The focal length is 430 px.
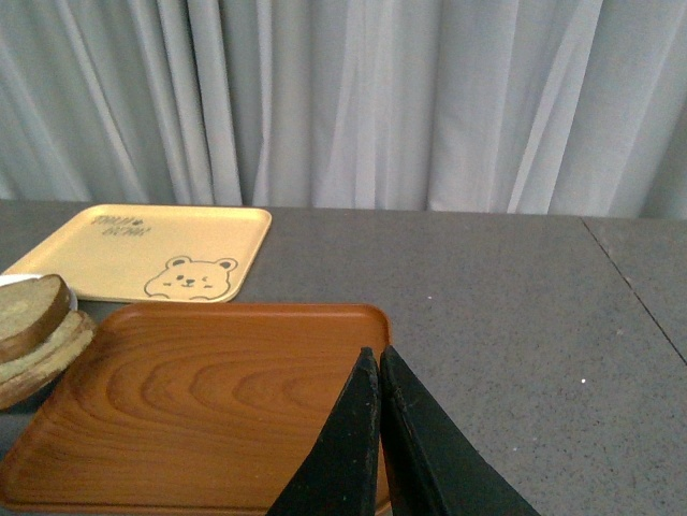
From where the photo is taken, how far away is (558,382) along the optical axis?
1.292ft

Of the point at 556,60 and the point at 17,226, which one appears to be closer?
the point at 556,60

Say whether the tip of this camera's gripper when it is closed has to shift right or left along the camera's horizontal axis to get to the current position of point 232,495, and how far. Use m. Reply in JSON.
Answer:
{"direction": "left", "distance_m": 0.089}

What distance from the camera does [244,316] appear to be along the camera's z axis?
473mm

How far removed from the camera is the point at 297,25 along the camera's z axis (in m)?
0.549

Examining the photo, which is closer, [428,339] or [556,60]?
[428,339]

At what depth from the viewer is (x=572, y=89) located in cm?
53.1

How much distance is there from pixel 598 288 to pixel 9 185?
94.2 cm

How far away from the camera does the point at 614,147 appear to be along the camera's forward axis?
1.899 feet

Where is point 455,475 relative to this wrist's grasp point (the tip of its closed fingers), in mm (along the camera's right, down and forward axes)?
(8, 9, -38)

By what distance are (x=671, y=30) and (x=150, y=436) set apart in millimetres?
688

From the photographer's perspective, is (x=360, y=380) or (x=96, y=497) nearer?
(x=360, y=380)

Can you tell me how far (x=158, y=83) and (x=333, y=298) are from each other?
0.391m

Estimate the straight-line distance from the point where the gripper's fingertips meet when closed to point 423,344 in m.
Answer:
0.349

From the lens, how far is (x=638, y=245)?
1.950ft

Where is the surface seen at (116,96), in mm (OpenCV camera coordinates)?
(-337, -247, 628)

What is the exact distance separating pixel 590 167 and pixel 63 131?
0.800 m

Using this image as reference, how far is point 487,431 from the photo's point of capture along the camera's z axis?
13.85 inches

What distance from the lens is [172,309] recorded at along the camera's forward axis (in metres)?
0.477

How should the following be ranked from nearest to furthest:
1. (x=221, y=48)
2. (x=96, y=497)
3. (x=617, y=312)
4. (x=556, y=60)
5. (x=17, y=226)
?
(x=96, y=497) < (x=617, y=312) < (x=556, y=60) < (x=221, y=48) < (x=17, y=226)

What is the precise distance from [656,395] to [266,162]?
1.833 feet

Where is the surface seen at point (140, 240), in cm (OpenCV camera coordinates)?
(-29.5, -3.3, 61.7)

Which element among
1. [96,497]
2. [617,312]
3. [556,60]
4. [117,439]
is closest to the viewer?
[96,497]

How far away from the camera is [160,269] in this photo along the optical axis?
0.554 m

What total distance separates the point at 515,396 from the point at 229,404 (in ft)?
0.837

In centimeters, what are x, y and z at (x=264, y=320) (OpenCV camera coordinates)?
(-8.7, 6.3, 46.8)

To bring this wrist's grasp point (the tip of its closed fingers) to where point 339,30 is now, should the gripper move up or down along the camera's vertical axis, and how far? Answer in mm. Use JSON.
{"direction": "up", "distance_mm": 309}
